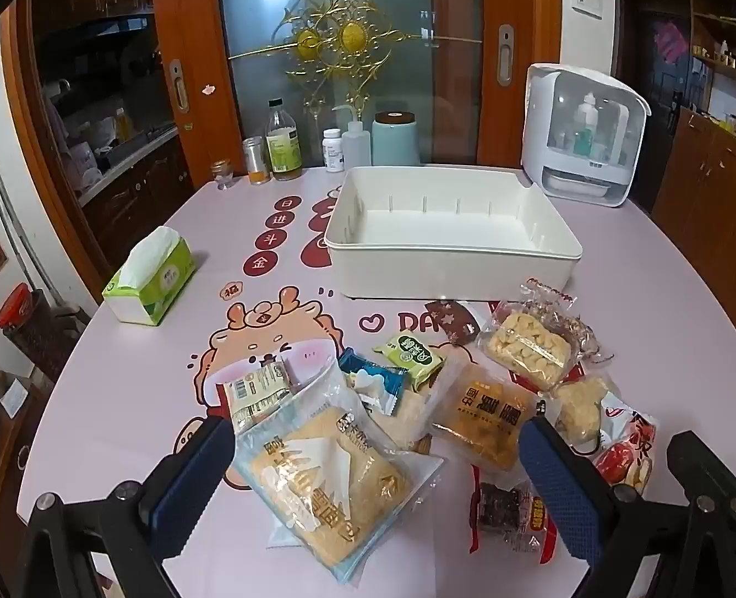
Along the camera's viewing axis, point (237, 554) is 20.9 cm out.
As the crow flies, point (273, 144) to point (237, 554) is 73.6 cm.
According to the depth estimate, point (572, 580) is 16.8 cm from the camera.
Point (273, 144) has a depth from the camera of 67.9 cm.
